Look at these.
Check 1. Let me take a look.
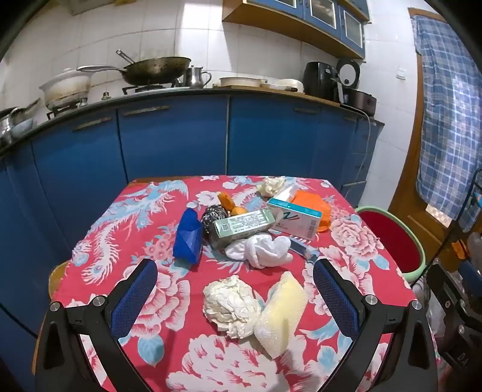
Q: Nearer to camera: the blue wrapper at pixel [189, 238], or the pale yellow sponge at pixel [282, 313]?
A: the pale yellow sponge
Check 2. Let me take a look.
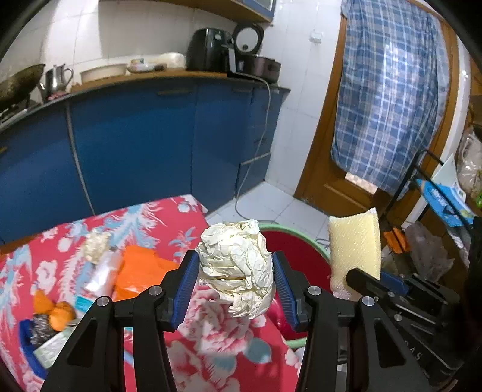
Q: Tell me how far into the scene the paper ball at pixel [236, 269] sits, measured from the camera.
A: approx. 10.4 cm
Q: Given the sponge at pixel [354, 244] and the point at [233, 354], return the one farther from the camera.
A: the point at [233, 354]
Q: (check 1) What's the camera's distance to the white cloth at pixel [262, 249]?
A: approx. 22.1 cm
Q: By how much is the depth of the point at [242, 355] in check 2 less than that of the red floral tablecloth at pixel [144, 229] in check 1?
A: 13.3 cm
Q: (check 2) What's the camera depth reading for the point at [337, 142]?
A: approx. 101.8 cm
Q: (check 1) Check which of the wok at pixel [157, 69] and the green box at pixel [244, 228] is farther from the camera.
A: the wok
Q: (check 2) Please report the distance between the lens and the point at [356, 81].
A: approx. 74.0 cm
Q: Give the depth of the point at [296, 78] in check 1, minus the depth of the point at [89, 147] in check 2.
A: 71.4 cm
